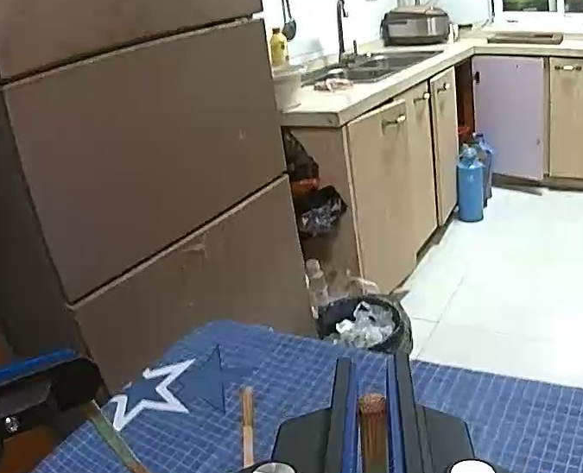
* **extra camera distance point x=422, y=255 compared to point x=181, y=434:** 173.0 cm
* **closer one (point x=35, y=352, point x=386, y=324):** Point x=35, y=352
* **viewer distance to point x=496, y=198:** 267.5 cm
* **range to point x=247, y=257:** 109.4 cm
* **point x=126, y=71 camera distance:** 79.2 cm
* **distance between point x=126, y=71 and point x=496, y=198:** 231.7 cm
